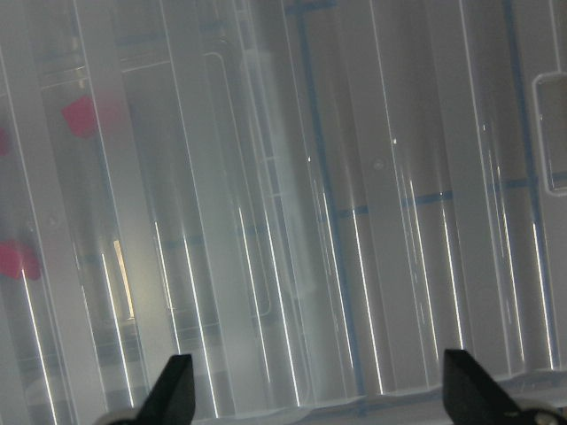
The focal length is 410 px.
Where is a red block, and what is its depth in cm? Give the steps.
Position in the image: (80, 115)
Endpoints: (74, 102), (91, 135)
Apparent size = sqrt((91 - 74)**2 + (135 - 102)**2) = 37 px
True size ~ 4.2 cm
Distance from the camera = focal length * true size / apparent size = 410 * 4.2 / 37 = 46.5 cm
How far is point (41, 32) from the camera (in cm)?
46.2
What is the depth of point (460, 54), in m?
0.471
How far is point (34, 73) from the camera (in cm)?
46.5
